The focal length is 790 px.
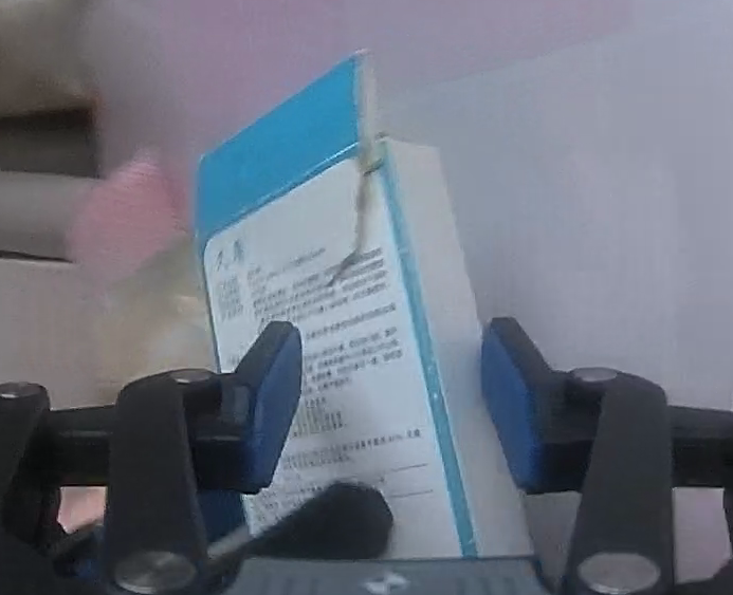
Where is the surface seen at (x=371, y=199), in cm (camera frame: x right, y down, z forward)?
(0.1, -1.8, 14.4)

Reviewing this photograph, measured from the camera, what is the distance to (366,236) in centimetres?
14.4

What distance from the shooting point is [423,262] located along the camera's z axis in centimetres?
13.9

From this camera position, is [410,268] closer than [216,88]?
Yes

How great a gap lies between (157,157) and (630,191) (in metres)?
0.212

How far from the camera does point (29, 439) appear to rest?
80mm

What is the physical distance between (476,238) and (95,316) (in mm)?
234

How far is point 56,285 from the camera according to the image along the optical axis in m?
0.381

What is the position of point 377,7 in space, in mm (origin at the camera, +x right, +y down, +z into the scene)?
(3, -86, 224)

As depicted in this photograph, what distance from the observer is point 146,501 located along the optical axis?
0.072 m

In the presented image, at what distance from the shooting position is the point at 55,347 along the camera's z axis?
38.1 cm

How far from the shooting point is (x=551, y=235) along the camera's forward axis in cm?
19.4

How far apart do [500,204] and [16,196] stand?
26.5cm

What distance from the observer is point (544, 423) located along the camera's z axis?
3.80 inches

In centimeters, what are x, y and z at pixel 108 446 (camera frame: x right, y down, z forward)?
(-3.0, 1.8, 8.8)

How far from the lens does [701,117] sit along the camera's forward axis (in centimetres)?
16.0

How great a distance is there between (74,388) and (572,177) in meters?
0.295

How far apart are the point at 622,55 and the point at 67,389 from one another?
32.0cm

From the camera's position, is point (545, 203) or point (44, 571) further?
point (545, 203)

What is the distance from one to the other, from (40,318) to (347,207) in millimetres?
280

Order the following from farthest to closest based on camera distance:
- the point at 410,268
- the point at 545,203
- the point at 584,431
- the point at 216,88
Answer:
the point at 216,88
the point at 545,203
the point at 410,268
the point at 584,431

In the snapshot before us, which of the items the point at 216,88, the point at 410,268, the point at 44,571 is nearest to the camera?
the point at 44,571

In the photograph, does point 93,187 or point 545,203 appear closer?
point 545,203
